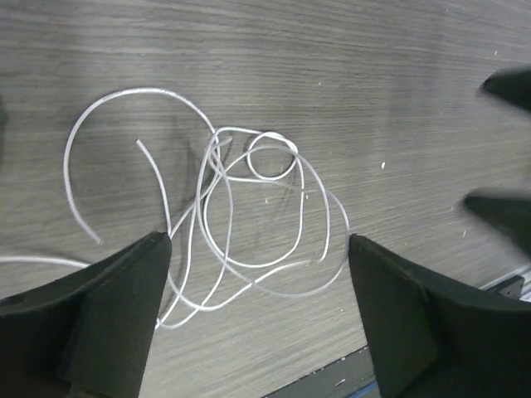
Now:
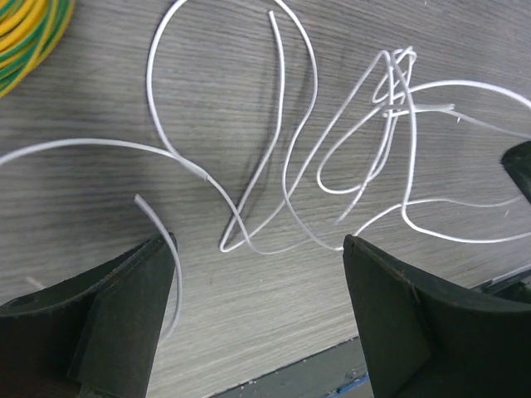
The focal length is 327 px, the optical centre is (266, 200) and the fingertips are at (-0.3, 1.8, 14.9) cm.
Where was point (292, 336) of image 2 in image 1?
[248, 377]
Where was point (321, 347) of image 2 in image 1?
[282, 384]
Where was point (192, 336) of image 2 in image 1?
[145, 391]
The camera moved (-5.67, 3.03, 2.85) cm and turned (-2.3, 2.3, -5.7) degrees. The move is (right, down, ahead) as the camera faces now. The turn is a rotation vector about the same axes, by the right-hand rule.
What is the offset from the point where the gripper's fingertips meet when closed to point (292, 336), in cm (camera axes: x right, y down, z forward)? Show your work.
In image 1: (248, 377)
Lens distortion: small
Corrected for the turn = (248, 377) rotated by (2.3, -2.3, 5.7) degrees = (219, 358)
Parallax in x = 219 - 292 = -73 px
Pixels from centre = 219 - 266 = -47 px
Depth = (focal length × move right - pixels from centre × move ahead) / parallax = (327 × (-5.67) - (-47) × 2.85) / (-73) = (-1854.09 - (-133.95)) / (-73) = -1720.14 / (-73) = 23.6 cm
Right of the camera = (x - centre x) × depth / focal length = (292 - 266) × 23.6 / 327 = 1.9 cm
Down from the camera = (y - centre y) × depth / focal length = (336 - 200) × 23.6 / 327 = 9.8 cm
From the fingertips = (right, down, depth) - fingertips = (1.9, 9.8, 23.6) - (-0.3, 1.8, 14.9) = (2.2, 8.0, 8.7) cm
Between the fingers? no
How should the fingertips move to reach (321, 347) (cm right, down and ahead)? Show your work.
In image 1: (282, 384)
Lens distortion: small
Corrected for the turn = (282, 384) rotated by (2.3, -2.3, 5.7) degrees = (251, 367)
Parallax in x = 251 - 321 = -70 px
Pixels from centre = 251 - 266 = -15 px
Depth = (focal length × move right - pixels from centre × move ahead) / parallax = (327 × (-5.67) - (-15) × 2.85) / (-70) = (-1854.09 - (-42.75)) / (-70) = -1811.34 / (-70) = 25.9 cm
Right of the camera ≈ 4.4 cm
Down from the camera ≈ 11.8 cm
From the fingertips = (right, down, depth) - fingertips = (4.4, 11.8, 25.9) - (-0.3, 1.8, 14.9) = (4.7, 10.0, 11.0) cm
Between the fingers? no
